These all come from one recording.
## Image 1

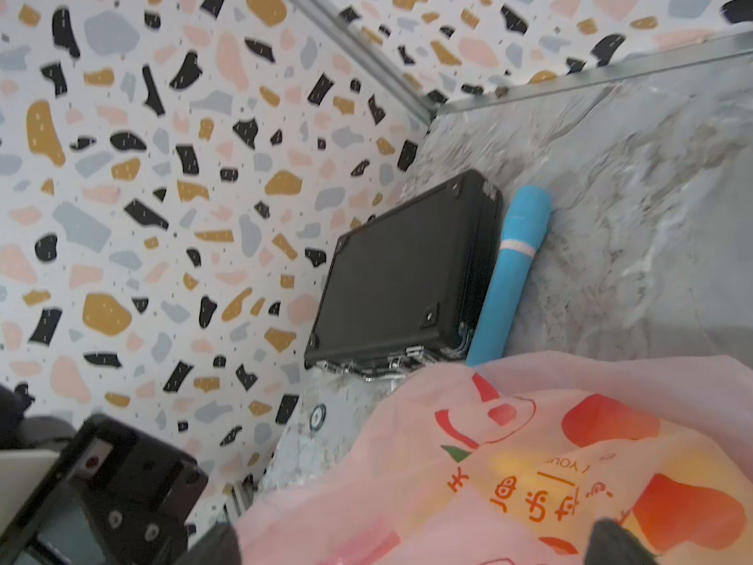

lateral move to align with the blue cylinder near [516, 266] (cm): right by 9.8
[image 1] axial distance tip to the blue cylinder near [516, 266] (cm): 34.4
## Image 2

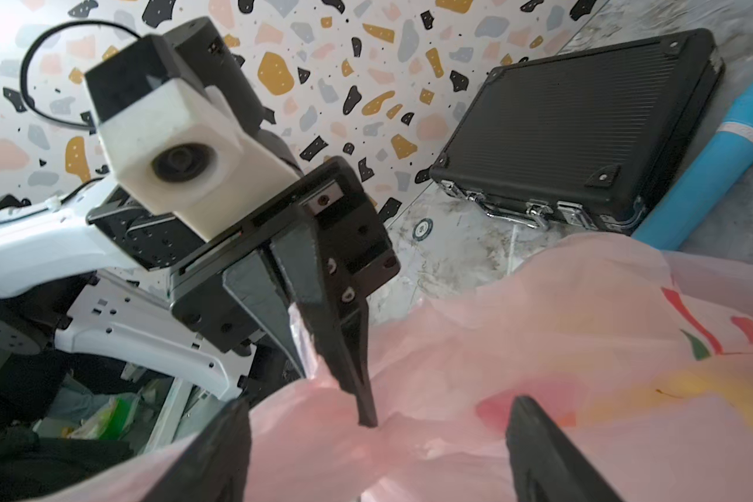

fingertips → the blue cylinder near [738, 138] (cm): 39.1
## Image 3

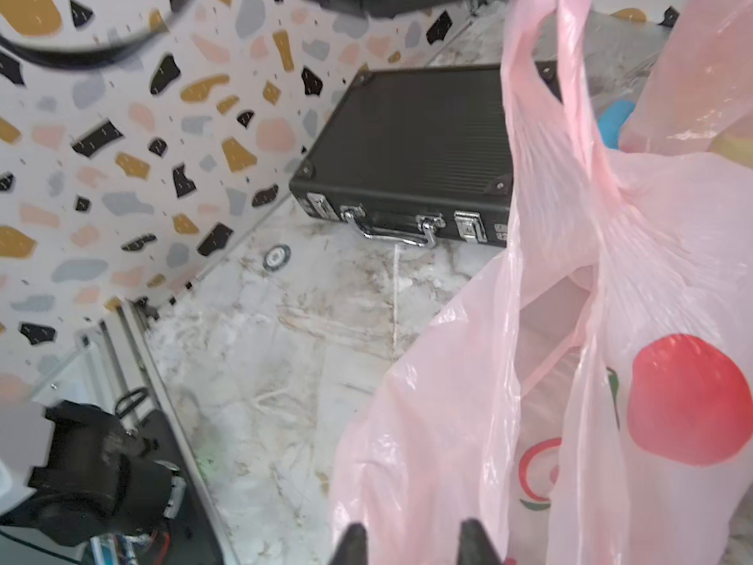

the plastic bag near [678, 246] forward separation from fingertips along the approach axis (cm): 10.8
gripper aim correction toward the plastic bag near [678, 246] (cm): right by 10.7, up by 2.4
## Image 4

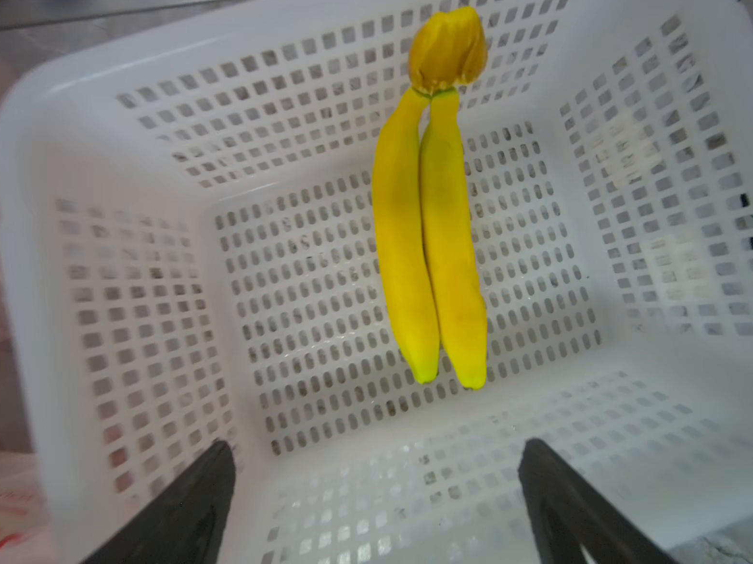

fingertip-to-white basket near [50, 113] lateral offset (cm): left by 15.3
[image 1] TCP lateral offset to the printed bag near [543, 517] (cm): right by 5.8
